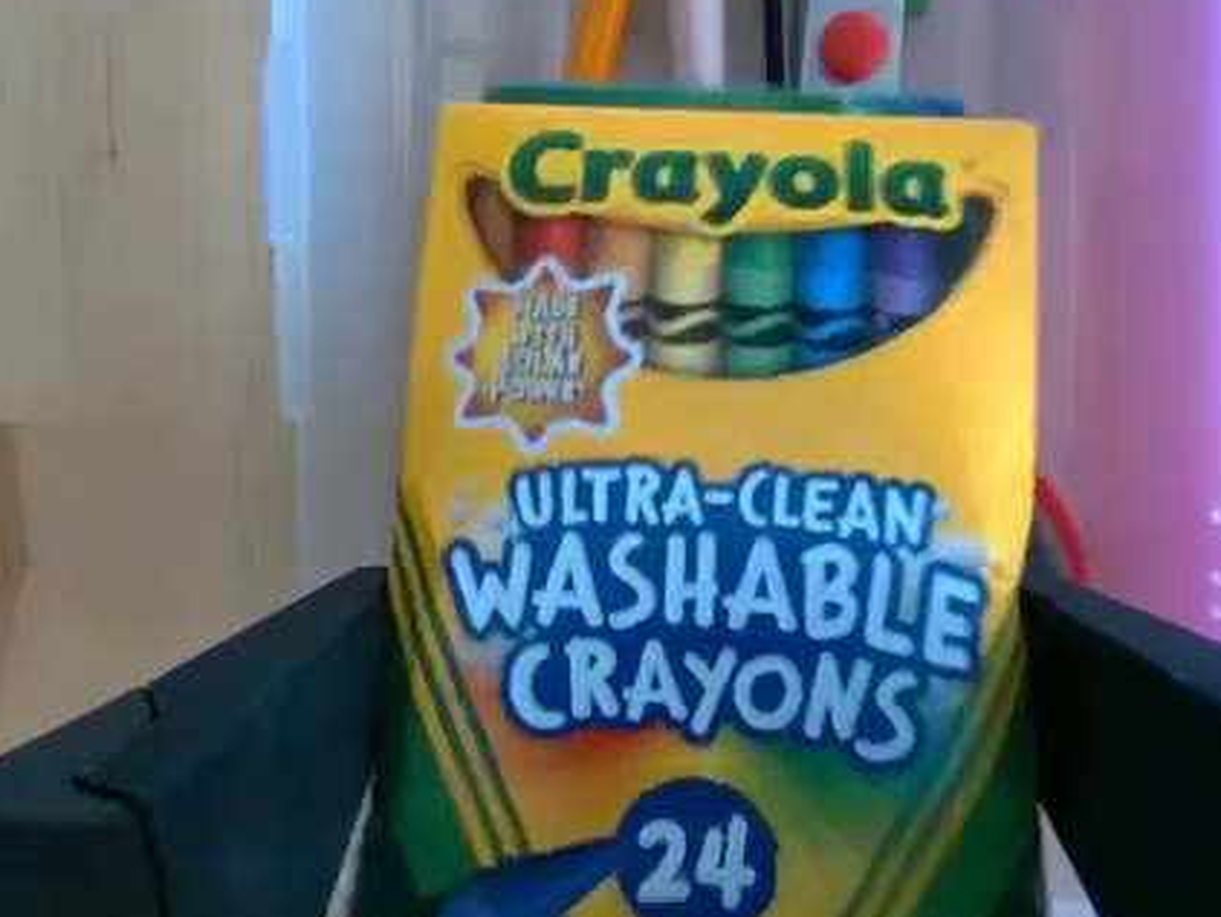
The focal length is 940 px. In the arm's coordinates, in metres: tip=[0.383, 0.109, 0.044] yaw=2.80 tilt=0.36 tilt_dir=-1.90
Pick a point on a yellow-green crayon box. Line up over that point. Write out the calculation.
Yellow-green crayon box: at (704, 768)
Going straight down, the gripper lands at: (698, 602)
Offset right in the picture ≈ -0.002 m
Offset up in the picture ≈ -0.012 m
Picture right, in the arm's axes = (cos(yaw), sin(yaw)) = (cos(2.80), sin(2.80)) = (-0.942, 0.335)
Picture up, in the arm's axes = (-sin(yaw), cos(yaw)) = (-0.335, -0.942)
Move = offset right × picture right + offset up × picture up = -0.002 × (-0.942, 0.335) + (-0.012) × (-0.335, -0.942) = (0.006, 0.011) m
Target = tip + move = (0.383, 0.109) + (0.006, 0.011) = (0.389, 0.120) m
Distance to move = √(0.006² + 0.011²) = 0.013 m
Lined up before moving (within 0.02 m)? 0.013 < 0.02, so yes
